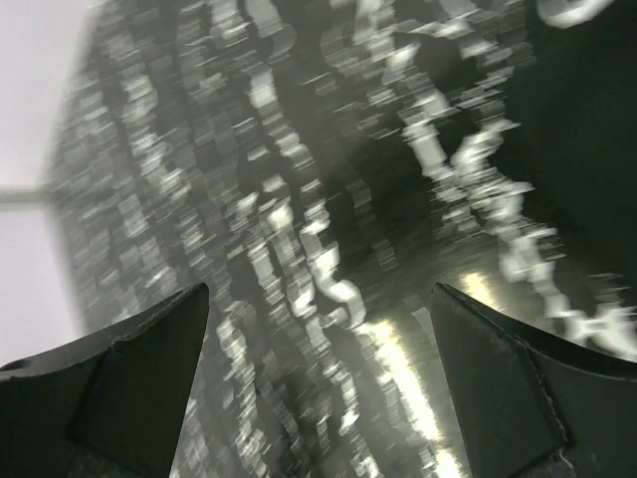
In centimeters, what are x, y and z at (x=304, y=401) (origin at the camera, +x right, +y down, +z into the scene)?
(-1.6, 14.0, 34.4)

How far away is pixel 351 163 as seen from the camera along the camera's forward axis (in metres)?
0.28

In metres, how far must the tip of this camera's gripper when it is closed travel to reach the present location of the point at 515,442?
0.08

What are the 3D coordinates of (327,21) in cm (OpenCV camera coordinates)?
(0.4, -15.7, 27.4)

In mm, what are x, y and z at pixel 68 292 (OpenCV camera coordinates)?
(-526, 101, 797)

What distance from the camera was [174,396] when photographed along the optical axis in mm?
117

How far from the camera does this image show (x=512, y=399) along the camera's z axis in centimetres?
8.8

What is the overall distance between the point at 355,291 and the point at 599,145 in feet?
0.57

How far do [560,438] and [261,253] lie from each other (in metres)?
0.30

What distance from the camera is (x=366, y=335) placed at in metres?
0.29

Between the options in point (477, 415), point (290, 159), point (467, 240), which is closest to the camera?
point (477, 415)

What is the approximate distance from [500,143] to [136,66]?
450 millimetres

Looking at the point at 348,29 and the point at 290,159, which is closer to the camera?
the point at 348,29

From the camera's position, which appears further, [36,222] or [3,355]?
[36,222]

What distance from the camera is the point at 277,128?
1.057 ft

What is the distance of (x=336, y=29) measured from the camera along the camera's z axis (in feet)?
0.89

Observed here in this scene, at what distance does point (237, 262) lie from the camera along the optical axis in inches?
15.14

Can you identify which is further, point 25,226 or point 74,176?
point 25,226

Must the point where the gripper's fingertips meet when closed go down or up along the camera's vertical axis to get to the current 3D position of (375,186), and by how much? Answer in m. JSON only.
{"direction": "up", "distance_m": 0.058}

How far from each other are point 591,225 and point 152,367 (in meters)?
0.20

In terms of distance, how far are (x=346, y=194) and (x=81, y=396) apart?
229 millimetres

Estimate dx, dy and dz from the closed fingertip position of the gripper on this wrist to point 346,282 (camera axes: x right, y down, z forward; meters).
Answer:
(0.020, 0.010, 0.145)

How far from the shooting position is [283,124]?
0.32 meters

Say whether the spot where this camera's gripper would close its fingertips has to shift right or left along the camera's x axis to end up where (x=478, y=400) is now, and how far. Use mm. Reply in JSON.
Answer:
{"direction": "right", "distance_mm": 45}

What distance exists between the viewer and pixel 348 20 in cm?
26.3

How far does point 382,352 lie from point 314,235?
103mm

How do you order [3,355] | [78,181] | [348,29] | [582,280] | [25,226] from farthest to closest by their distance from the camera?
1. [25,226]
2. [3,355]
3. [78,181]
4. [348,29]
5. [582,280]
